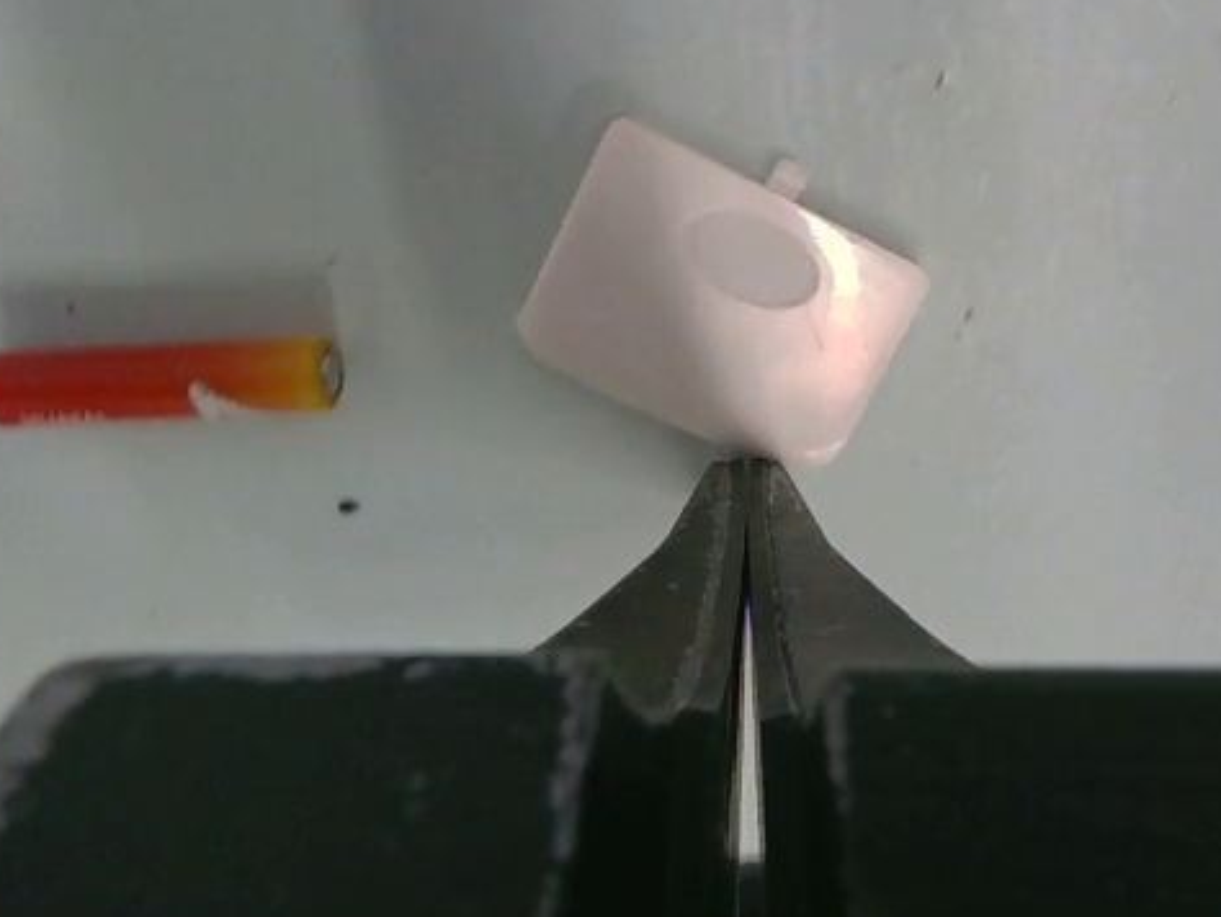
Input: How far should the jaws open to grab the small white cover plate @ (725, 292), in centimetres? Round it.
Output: 5 centimetres
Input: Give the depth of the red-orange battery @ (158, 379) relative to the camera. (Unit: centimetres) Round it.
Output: 13 centimetres
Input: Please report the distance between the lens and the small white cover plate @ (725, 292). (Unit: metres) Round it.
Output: 0.14 metres
